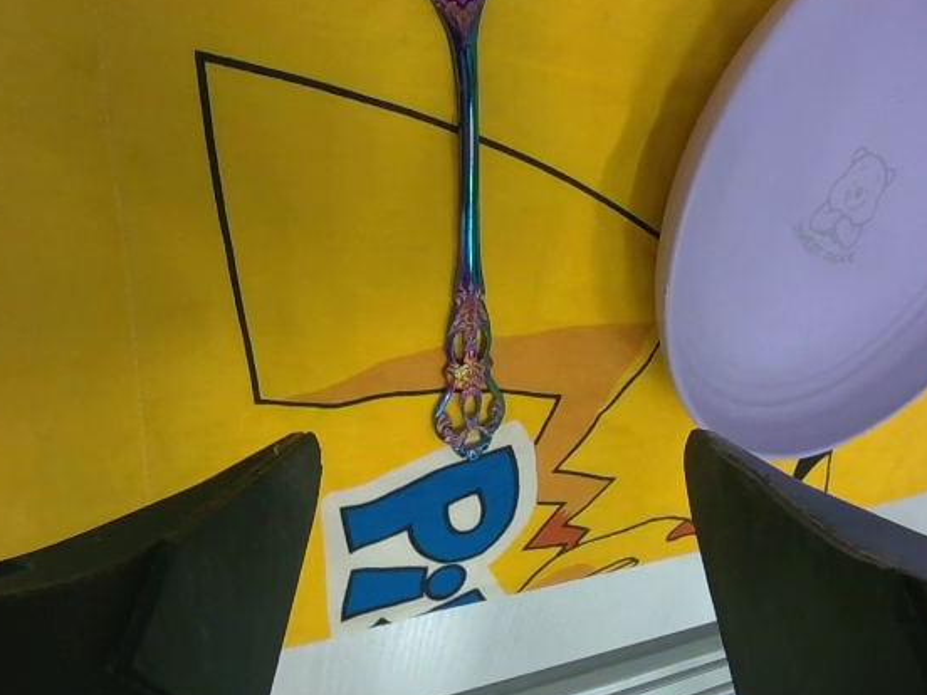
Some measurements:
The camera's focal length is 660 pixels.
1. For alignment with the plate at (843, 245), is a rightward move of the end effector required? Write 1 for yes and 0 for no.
1
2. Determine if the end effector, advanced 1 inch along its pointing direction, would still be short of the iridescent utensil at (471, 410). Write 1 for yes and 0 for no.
1
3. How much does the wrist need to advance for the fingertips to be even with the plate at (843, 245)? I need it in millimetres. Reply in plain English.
The approach depth from the fingertips to the plate at (843, 245) is about 116 millimetres.
